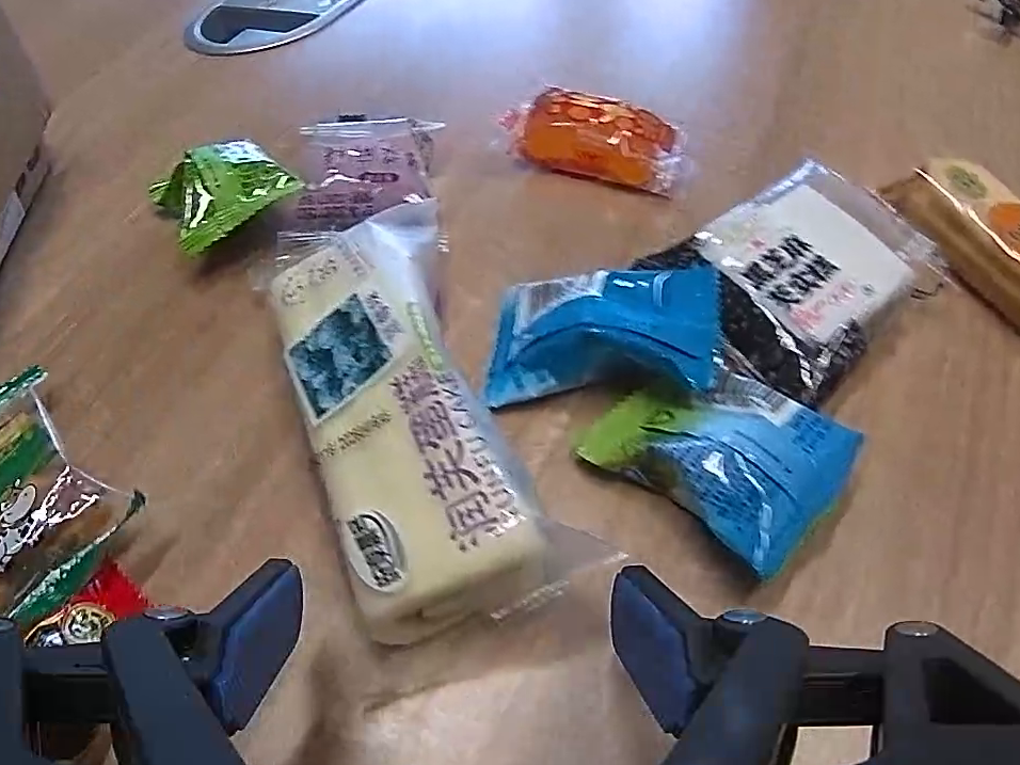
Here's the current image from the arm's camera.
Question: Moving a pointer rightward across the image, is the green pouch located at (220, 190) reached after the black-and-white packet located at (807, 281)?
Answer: no

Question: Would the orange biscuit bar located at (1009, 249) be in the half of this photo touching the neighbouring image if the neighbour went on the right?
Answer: yes

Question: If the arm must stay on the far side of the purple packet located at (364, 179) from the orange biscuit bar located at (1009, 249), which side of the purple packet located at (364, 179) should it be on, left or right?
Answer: left

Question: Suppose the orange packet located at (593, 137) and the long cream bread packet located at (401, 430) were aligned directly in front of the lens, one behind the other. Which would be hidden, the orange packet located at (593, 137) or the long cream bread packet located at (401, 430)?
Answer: the orange packet

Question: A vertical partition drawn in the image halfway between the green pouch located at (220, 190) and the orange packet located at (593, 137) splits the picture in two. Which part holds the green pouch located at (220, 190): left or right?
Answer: left

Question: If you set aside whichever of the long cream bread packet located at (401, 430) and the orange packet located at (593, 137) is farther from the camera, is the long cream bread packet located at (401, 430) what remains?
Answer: yes

